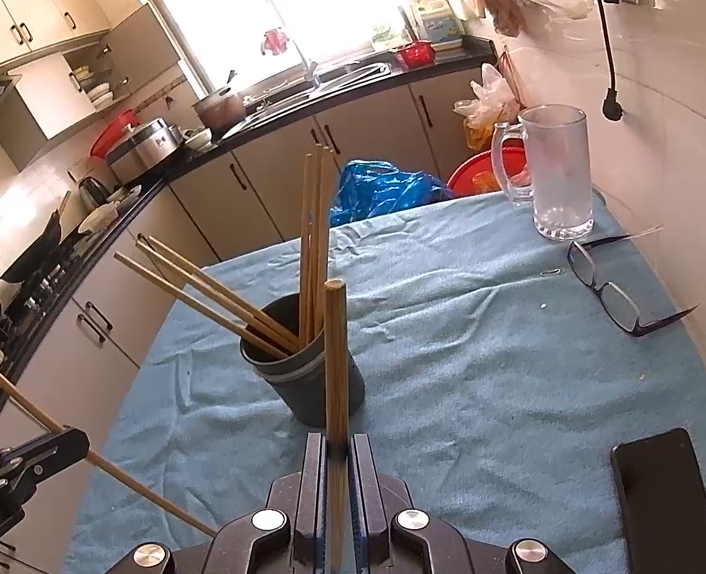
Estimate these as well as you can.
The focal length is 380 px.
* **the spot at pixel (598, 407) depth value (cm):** 25.4
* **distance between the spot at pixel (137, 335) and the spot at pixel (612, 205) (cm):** 144.6
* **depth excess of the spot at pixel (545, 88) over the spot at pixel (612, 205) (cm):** 15.3
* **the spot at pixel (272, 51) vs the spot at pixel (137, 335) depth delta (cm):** 24.2
